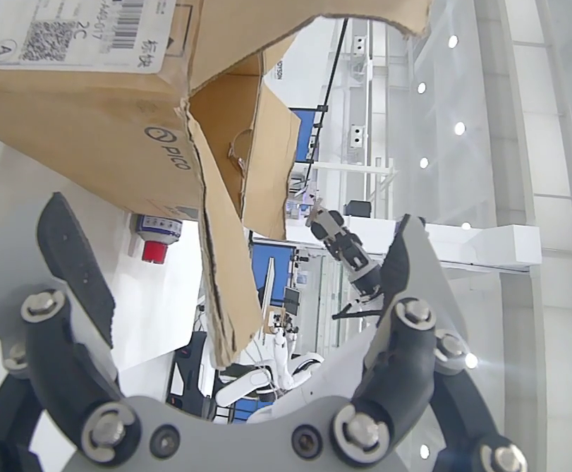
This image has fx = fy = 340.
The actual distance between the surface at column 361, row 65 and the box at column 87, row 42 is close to 7.6 meters.
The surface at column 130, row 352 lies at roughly 0.5 meters from the camera.
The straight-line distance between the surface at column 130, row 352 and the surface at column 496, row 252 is 5.7 meters.
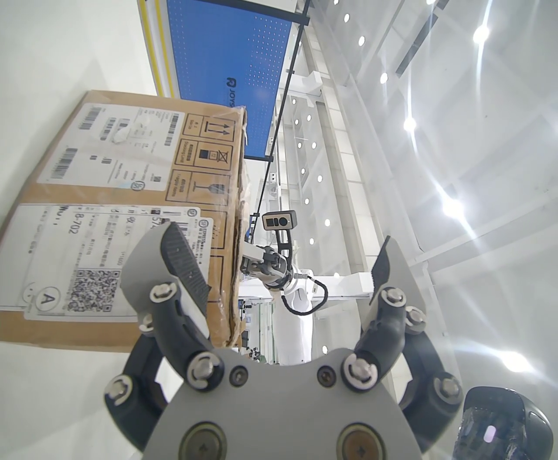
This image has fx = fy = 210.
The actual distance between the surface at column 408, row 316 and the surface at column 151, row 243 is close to 0.1 meters.
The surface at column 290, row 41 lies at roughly 1.7 meters from the camera.
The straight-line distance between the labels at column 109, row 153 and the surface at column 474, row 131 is 5.5 meters.
